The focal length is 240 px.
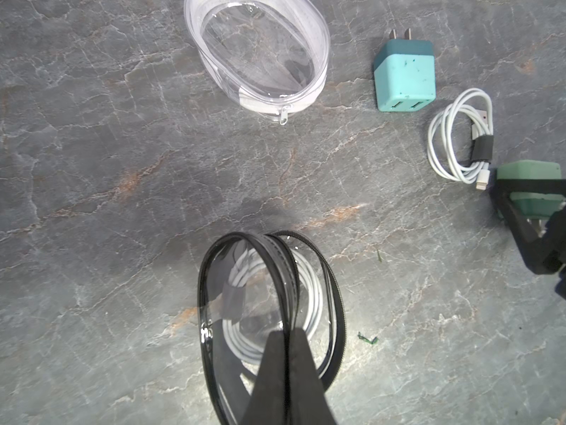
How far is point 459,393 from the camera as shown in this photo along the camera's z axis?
0.21 meters

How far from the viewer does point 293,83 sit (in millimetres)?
198

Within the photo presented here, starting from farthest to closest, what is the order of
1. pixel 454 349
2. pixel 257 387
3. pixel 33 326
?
pixel 454 349, pixel 33 326, pixel 257 387

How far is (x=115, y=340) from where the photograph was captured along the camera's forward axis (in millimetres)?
168

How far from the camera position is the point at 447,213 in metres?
0.22

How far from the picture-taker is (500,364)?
217 millimetres

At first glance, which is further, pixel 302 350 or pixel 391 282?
pixel 391 282

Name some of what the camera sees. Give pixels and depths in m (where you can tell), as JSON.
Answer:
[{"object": "white-rimmed case", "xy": [268, 105], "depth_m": 0.169}, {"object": "coiled cable", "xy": [313, 294]}, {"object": "teal adapter", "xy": [404, 73], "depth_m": 0.187}, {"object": "black-rimmed case", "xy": [202, 287]}, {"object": "loose cable", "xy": [460, 146]}]

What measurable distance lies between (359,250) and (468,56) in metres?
0.21

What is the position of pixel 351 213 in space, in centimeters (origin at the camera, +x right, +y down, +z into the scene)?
(5.7, 0.1, 20.1)

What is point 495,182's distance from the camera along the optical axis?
22.1 cm

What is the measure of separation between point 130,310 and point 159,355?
37 millimetres

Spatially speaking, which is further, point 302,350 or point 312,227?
point 312,227

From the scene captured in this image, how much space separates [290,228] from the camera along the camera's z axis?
192 millimetres

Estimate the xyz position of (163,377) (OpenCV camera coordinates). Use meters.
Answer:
(-0.086, 0.111, 0.171)

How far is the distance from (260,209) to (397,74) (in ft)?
0.48

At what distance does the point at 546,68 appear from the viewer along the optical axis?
0.804 ft

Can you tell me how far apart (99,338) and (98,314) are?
0.051 ft
